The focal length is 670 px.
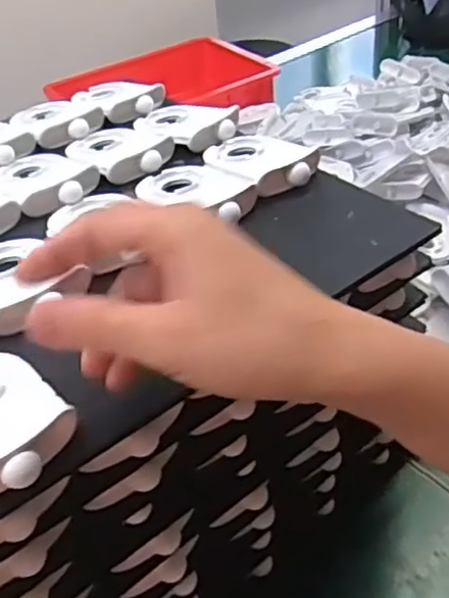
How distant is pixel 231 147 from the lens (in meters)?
0.479

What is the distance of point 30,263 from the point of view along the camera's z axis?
0.277 metres

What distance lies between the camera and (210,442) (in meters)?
0.359

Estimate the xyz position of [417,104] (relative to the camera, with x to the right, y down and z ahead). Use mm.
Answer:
(235, -236, 790)

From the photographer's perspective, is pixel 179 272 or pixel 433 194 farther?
pixel 433 194

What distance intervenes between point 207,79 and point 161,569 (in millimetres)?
848

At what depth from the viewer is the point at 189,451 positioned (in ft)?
1.159

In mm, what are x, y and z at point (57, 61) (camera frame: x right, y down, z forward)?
(-348, -495, 1376)

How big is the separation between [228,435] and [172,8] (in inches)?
49.15

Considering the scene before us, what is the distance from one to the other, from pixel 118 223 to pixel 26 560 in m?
0.155

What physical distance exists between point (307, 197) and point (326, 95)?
62.1 centimetres

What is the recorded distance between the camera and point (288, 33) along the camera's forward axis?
165.4 cm

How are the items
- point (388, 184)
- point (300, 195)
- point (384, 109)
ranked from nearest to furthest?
point (300, 195) < point (388, 184) < point (384, 109)

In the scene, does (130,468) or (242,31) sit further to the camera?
(242,31)

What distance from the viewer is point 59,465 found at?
0.295 metres

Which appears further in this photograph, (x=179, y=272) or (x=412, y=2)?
(x=412, y=2)

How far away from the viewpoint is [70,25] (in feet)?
4.407

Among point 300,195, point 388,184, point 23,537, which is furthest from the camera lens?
point 388,184

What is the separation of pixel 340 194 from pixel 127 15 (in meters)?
1.112

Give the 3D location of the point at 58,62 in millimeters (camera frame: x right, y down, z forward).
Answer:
(-346, -494, 1377)

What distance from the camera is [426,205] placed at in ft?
2.193

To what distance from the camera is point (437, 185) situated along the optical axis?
67.3 cm

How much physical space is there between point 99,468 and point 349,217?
20.7cm
